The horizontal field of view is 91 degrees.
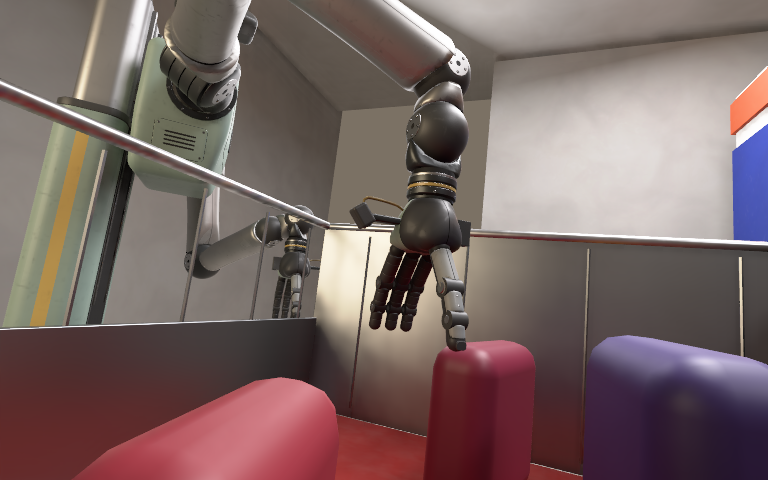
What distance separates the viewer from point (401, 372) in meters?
0.802

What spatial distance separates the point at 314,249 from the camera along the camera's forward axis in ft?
13.191

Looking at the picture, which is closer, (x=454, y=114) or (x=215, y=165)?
(x=454, y=114)

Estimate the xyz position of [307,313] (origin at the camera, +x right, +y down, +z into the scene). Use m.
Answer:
(-0.798, 0.766, 3.962)

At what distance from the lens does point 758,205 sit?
5.940 feet

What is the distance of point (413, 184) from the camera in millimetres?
446

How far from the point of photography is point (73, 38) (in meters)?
1.859

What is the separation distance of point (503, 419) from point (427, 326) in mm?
326

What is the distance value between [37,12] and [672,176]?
357.0cm

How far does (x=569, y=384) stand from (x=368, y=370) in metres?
0.396

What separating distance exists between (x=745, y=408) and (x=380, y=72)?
3659mm

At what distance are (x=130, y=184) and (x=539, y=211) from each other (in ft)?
8.181

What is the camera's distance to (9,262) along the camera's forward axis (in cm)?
167.8

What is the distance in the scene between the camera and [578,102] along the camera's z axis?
2.744 meters

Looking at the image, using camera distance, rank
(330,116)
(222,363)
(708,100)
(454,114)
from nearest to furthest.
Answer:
(454,114) → (222,363) → (708,100) → (330,116)

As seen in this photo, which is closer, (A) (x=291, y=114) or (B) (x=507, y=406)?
(B) (x=507, y=406)

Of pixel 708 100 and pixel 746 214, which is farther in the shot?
pixel 708 100

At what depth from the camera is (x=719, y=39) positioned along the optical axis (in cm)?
249.9

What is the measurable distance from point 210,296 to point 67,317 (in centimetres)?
252.5

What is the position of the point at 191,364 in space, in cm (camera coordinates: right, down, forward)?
(-28.7, 18.6, 56.6)

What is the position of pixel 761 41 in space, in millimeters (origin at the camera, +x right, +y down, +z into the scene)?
(2399, -1261, 2415)

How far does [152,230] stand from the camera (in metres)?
2.299

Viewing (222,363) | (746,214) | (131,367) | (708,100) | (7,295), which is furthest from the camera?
(708,100)
